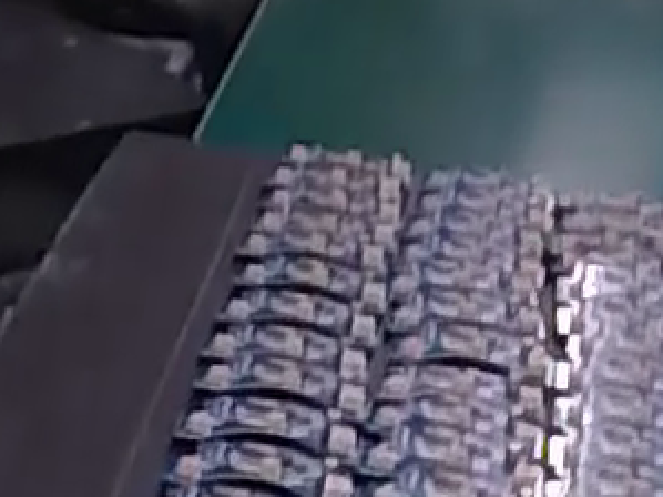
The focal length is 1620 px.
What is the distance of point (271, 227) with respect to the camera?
72.1 cm

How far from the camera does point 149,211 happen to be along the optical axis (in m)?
0.73

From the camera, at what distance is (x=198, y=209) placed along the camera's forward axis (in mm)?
721

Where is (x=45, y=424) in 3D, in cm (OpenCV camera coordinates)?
(-10.0, 6.2, 57.5)

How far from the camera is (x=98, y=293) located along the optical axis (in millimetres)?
664

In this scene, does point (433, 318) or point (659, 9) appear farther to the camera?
point (659, 9)

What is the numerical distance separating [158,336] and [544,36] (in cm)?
65.4

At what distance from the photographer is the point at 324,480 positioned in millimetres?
557

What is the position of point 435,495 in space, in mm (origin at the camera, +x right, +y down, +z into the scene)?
(36, 85, 554)

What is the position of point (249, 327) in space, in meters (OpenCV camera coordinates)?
(-0.032, 0.031, 0.645)

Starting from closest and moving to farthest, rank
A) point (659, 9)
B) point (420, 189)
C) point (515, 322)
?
1. point (515, 322)
2. point (420, 189)
3. point (659, 9)

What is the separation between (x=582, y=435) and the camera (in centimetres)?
59.9

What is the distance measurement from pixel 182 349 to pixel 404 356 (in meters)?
0.09

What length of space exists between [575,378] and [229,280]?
14.9 cm

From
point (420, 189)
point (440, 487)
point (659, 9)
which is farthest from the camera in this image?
point (659, 9)

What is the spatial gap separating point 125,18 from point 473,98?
0.61 meters

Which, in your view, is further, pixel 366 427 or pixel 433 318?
pixel 433 318

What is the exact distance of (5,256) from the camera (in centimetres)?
107.0

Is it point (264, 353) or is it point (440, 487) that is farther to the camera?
point (264, 353)

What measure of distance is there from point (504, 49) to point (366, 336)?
2.030 feet

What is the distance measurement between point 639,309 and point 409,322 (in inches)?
4.01

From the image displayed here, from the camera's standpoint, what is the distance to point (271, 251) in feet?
2.31

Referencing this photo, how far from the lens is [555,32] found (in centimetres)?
120.2
